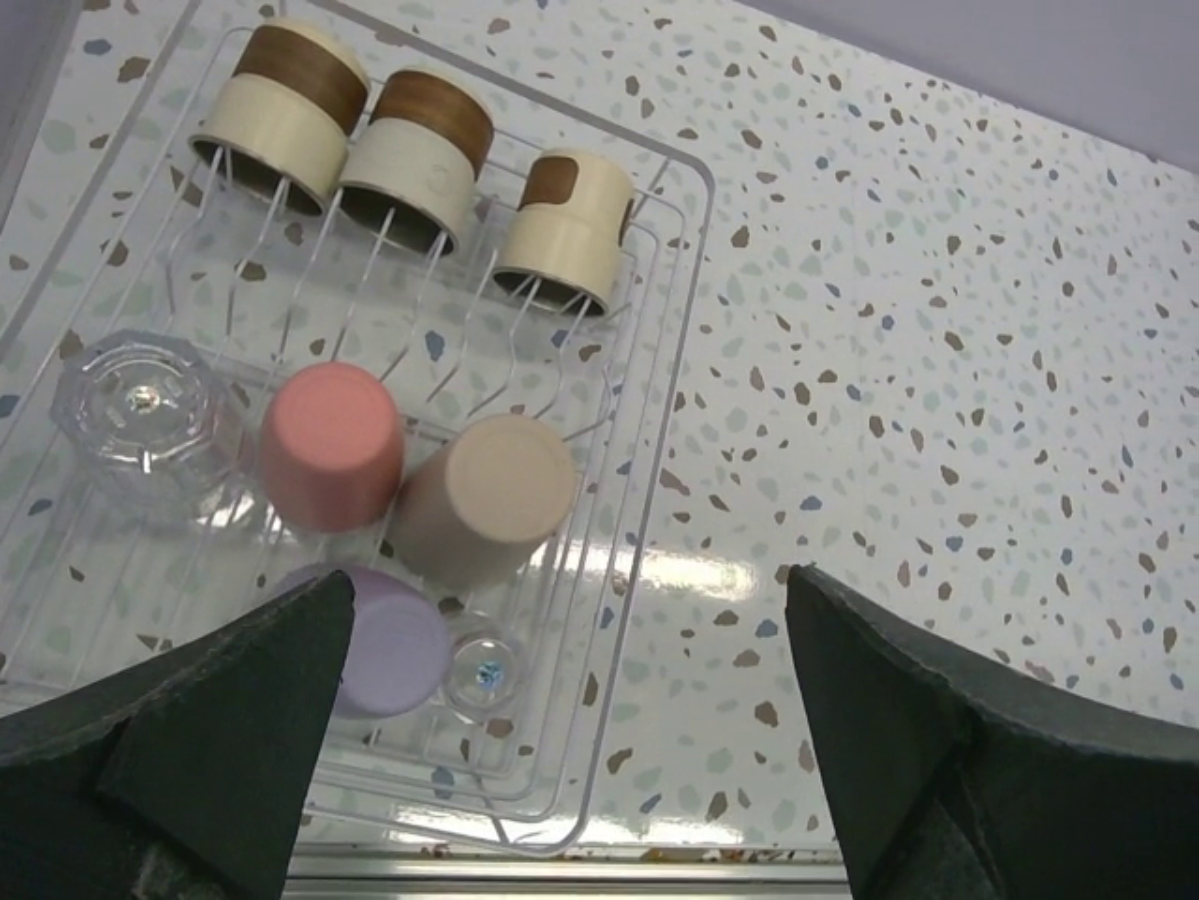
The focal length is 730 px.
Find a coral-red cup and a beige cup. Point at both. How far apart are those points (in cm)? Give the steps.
Coral-red cup: pixel (330, 450), depth ≈ 32.3 cm
Beige cup: pixel (576, 201), depth ≈ 42.8 cm
Offset in the image plane ≈ 18.0 cm
Depth offset = 42.8 - 32.3 = 10.5 cm
Distance = √(offset in the image plane² + depth offset²) = √(18.0² + 10.5²) = 20.8 cm
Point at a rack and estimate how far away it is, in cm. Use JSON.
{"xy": [276, 291], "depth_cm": 46.3}
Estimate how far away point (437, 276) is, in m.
0.502
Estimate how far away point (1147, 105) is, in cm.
76.5
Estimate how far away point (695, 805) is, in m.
0.464
